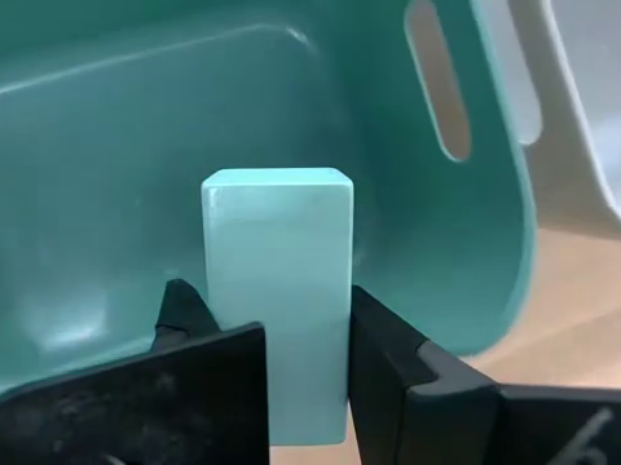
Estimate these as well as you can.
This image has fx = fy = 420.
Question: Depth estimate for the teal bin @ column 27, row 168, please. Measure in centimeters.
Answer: 15.2

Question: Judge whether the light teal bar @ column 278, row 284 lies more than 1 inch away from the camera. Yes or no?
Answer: Yes.

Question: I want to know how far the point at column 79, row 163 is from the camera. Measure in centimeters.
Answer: 15.6

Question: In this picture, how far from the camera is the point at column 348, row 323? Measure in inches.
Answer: 3.5

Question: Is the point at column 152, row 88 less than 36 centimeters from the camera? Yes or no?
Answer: Yes.

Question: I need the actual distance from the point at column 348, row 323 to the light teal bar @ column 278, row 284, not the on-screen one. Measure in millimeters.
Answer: 17

